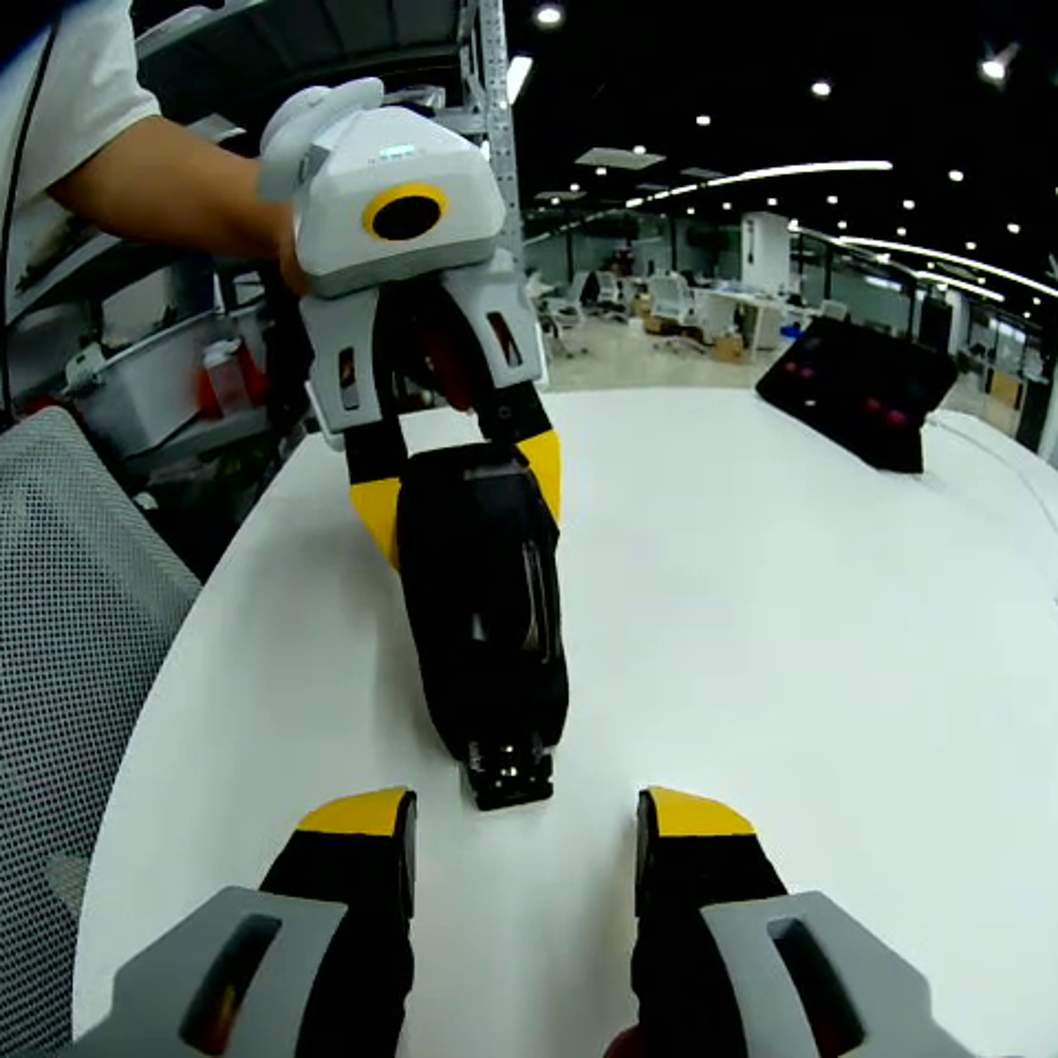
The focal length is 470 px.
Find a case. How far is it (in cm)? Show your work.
Location: (481, 583)
Opposite edges: (412, 632), (561, 621)
Size in the image = √((561 − 412)² + (632 − 621)²) = 149 px
Real size ≈ 4.5 cm
Distance from the camera = focal length × real size / size in the image = 470 × 4.5 / 149 = 14.2 cm
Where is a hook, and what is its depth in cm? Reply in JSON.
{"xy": [510, 772], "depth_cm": 13.3}
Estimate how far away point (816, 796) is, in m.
0.118
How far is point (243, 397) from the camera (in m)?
0.967
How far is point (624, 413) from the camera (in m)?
0.444
